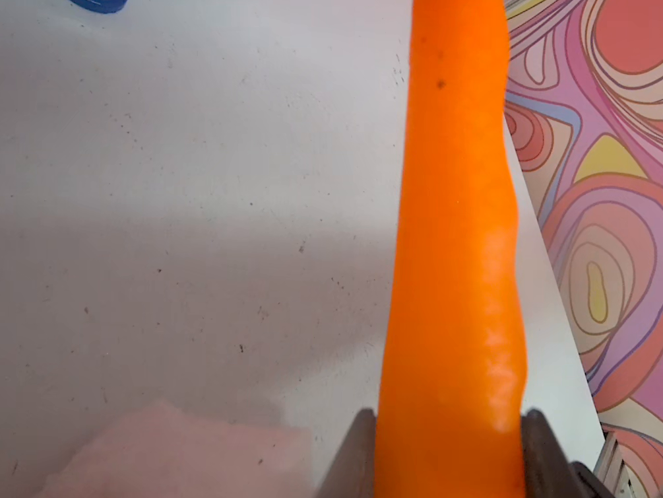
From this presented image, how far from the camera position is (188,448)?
257 mm

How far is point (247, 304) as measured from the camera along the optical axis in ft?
0.97

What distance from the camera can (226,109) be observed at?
1.051 ft

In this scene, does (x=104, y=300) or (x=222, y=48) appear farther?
(x=222, y=48)

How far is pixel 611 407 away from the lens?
2.239 ft

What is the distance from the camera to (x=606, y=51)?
24.28 inches

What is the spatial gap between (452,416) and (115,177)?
0.769ft

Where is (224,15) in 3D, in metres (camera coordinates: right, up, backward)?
(-0.076, 0.163, -0.338)

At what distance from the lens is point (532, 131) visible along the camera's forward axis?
0.73 meters

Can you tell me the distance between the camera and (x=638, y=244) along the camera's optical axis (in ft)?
2.03

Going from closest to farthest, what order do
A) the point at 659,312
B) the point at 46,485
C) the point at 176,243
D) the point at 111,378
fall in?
the point at 46,485, the point at 111,378, the point at 176,243, the point at 659,312

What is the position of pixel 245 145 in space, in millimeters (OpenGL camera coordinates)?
(-56, 69, -324)

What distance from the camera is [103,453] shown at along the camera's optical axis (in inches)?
9.27

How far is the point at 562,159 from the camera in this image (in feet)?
2.27

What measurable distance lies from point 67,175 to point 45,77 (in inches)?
1.91

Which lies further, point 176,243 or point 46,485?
point 176,243

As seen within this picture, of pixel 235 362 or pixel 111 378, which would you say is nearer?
pixel 111 378

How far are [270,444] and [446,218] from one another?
238 mm

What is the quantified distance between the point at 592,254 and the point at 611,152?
0.538ft

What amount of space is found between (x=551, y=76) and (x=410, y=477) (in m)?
0.78

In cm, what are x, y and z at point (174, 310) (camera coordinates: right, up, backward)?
(-7.8, -2.8, -26.8)

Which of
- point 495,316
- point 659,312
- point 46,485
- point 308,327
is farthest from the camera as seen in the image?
point 659,312

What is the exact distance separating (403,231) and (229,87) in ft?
0.90
